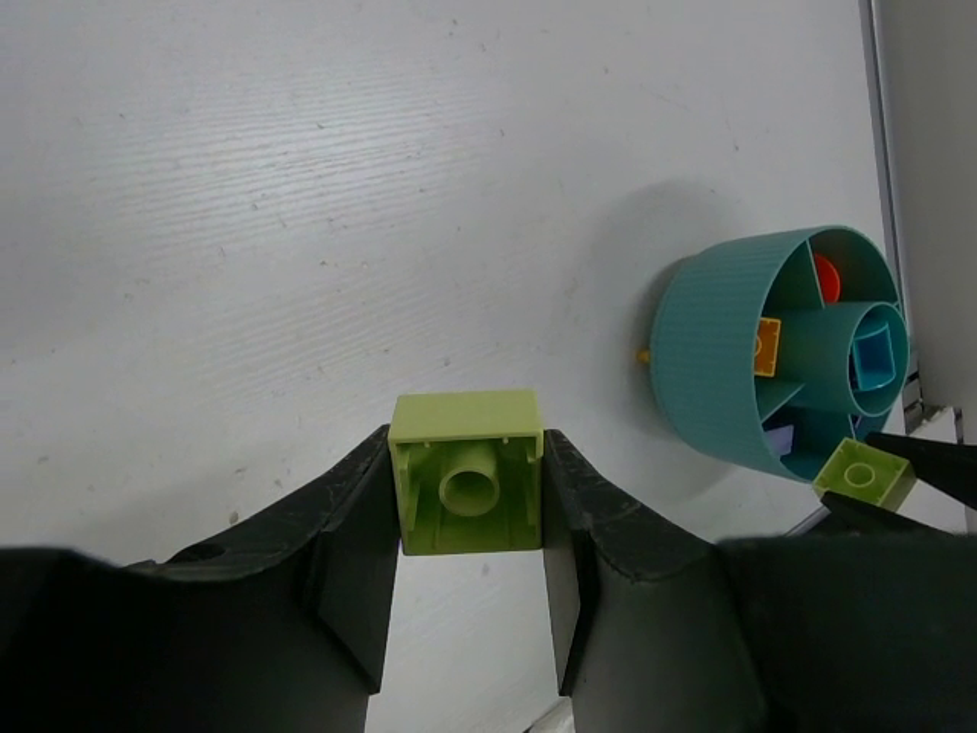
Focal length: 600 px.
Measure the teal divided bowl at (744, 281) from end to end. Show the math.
True size ≈ 14.7 cm
Opposite edges: (764, 235), (793, 476)
Size in pixels = sqrt((793 - 764)^2 + (476 - 235)^2) = 243 px
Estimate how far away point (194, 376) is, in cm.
26.3
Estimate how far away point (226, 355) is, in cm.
26.9
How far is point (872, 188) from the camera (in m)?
0.51
